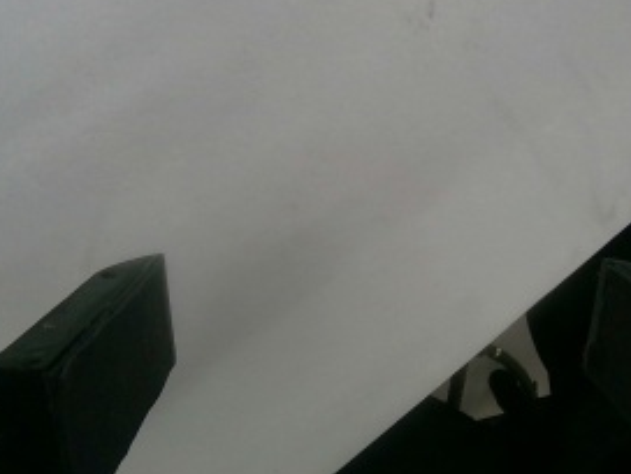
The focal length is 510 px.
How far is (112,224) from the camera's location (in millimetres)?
169

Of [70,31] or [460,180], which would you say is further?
[460,180]

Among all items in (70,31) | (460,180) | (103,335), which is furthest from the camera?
(460,180)

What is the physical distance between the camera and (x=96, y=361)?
7.2cm

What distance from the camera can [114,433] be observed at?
0.078 meters

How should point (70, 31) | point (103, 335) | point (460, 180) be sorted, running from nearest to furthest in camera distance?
point (103, 335), point (70, 31), point (460, 180)

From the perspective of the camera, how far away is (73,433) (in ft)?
0.214

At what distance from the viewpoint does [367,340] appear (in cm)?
18.7

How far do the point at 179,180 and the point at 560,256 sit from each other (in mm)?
151

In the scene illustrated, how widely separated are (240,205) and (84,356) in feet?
0.367

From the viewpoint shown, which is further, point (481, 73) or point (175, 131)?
point (481, 73)

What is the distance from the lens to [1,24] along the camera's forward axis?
0.526 ft

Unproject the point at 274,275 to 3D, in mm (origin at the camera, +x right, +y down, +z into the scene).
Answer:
(-14, 14, 180)

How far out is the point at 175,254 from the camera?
0.173m

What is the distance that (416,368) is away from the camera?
0.629ft

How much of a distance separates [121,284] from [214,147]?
0.096 metres

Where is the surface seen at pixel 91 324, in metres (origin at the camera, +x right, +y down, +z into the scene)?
(-0.032, 0.013, 0.073)

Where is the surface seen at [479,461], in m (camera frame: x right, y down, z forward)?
(0.104, 0.142, 0.313)

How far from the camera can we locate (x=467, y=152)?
0.632ft

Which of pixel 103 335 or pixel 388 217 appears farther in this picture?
pixel 388 217

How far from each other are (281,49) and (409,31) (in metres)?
0.048

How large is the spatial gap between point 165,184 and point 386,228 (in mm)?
80
